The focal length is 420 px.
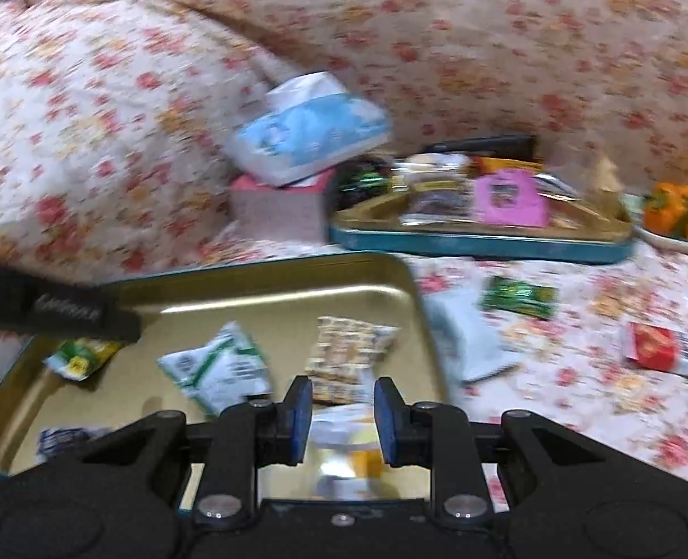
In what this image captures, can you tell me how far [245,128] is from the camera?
1.293 feet

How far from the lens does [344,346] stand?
0.853 feet

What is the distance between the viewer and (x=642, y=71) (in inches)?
12.99

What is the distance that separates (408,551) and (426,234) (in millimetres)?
328

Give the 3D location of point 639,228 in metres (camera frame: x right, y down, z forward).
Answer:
(0.292, -0.051, 0.338)

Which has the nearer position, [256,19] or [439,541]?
[439,541]

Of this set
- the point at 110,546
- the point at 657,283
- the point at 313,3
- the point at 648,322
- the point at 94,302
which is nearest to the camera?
the point at 110,546

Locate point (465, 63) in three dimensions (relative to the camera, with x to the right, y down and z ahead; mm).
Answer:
(134, -240, 408)

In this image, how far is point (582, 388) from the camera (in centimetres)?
22.6

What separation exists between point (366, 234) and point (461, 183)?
0.10 metres

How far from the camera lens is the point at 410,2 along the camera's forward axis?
1.228 ft

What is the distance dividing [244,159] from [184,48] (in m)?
0.17

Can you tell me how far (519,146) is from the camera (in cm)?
44.2

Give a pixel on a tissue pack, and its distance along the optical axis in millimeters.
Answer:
(307, 131), 393 millimeters

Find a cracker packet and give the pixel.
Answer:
[347,354]

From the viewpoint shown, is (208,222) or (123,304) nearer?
(123,304)

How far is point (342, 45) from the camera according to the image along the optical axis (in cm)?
43.3

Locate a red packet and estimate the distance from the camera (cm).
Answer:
(652,345), 22.6 cm

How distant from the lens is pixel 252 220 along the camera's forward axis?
1.391 ft

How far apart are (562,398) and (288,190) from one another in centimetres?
29.7
